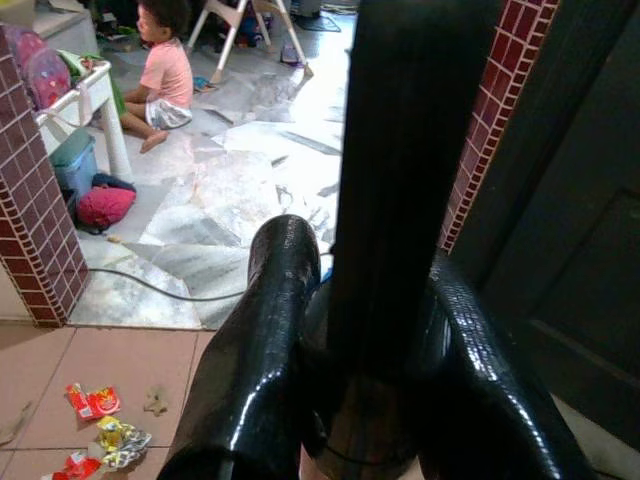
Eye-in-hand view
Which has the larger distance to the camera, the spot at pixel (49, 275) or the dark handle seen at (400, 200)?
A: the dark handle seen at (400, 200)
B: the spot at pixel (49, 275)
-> B
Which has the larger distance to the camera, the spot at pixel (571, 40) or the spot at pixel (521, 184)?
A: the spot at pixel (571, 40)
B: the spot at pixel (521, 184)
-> B
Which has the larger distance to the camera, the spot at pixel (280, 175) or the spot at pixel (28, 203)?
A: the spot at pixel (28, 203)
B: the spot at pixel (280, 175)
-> B
